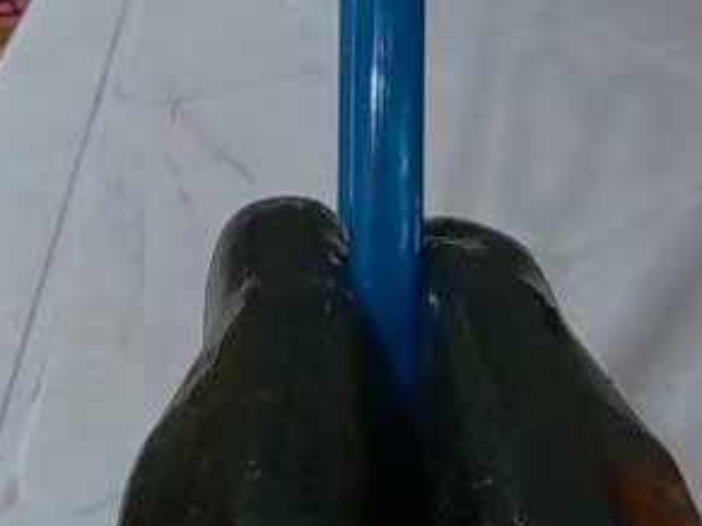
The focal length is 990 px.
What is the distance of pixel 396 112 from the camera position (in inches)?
3.37

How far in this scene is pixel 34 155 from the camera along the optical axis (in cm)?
22.2

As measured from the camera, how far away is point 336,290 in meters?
0.079

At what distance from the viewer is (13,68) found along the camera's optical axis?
0.834 ft

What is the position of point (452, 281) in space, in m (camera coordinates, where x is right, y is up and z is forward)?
(0.008, -0.001, 0.080)

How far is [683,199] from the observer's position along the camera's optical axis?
0.945 ft

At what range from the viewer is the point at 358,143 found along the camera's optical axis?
0.086 m

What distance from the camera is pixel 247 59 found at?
300 mm

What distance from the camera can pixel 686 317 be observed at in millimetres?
236

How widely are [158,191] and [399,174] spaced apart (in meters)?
0.149

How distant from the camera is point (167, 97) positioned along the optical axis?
0.264 meters

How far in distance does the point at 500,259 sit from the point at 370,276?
1.1 centimetres

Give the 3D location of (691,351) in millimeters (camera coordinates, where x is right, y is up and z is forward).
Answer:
(76, -19, 225)

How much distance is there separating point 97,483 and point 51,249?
61 mm

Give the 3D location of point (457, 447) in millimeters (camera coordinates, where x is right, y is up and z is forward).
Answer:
(7, -12, 68)

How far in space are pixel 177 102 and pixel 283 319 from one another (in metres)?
0.200

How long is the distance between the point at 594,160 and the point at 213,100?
11.6 cm

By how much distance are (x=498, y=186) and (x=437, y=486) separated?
208mm
